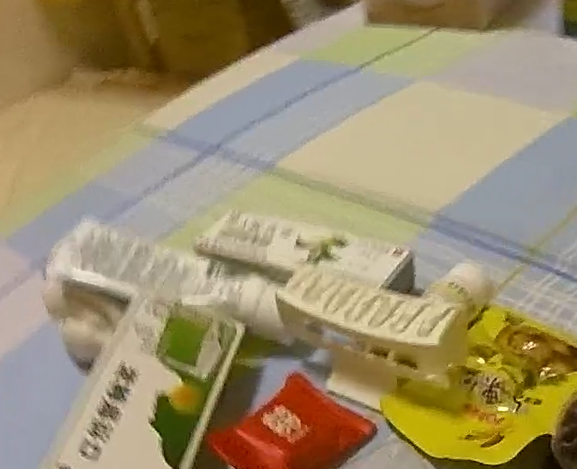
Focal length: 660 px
If I'm looking through this camera, how far away is the point at x=108, y=99? Roughly is fine.
=> approx. 62 inches
Check if the point at x=403, y=112 is closer to camera than the checked tablecloth at x=561, y=148.
=> no
At what distance from the camera does the point at x=41, y=49 appear? Roughly is fine.
=> approx. 72 inches
Checking: how far is the point at x=84, y=63 from my camera right now? Roughly is fine.
=> approx. 72 inches
In this image, which is closer: the point at x=560, y=374 or the point at x=383, y=170?
=> the point at x=560, y=374
What's the straight distance from the point at x=560, y=374 over to the checked tablecloth at x=561, y=148? Roughly is fine.
=> approx. 9 inches
Length of the straight line joining the point at x=41, y=49 and the point at x=403, y=112? Roughly is fine.
=> approx. 62 inches
